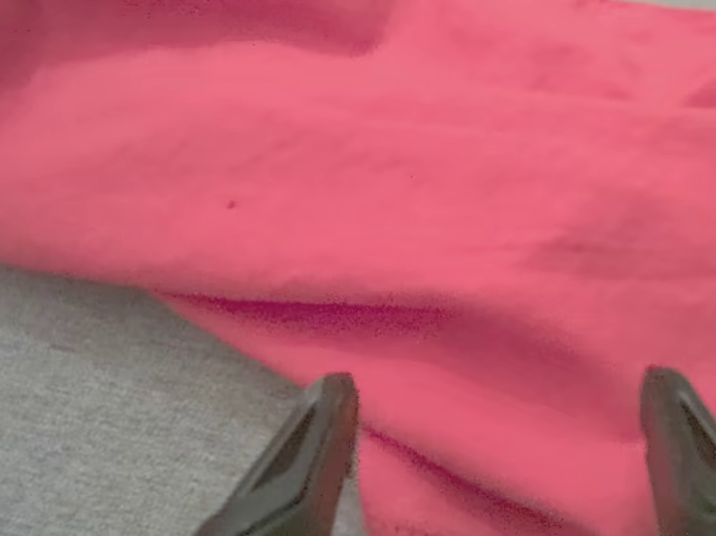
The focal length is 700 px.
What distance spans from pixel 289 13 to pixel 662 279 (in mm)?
140

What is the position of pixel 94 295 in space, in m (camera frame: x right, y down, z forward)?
(-0.061, 0.007, 0.178)

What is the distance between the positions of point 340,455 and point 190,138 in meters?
0.088

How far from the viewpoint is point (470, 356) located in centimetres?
12.2

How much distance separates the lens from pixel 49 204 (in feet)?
0.539

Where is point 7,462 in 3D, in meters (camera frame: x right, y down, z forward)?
(-0.069, 0.039, 0.150)

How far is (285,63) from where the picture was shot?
199mm

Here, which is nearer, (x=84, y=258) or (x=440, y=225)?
(x=440, y=225)

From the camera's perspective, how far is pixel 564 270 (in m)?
0.118

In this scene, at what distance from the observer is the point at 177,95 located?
0.566 ft

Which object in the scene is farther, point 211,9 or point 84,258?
point 211,9

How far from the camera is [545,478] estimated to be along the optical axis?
103 mm

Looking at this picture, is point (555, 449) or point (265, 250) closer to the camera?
point (555, 449)

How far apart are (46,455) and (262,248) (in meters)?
0.062

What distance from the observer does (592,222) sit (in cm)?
12.1

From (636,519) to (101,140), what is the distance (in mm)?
136

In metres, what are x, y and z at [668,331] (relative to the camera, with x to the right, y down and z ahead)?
(0.053, 0.011, 0.113)

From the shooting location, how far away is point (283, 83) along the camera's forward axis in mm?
180

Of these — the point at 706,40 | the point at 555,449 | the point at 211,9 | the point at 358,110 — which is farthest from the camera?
the point at 211,9

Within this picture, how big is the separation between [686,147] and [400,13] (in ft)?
0.340

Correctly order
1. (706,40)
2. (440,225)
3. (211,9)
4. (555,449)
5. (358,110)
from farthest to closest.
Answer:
1. (211,9)
2. (706,40)
3. (358,110)
4. (440,225)
5. (555,449)

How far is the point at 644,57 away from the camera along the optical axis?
0.186 m

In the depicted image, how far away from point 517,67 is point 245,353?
9.7 centimetres
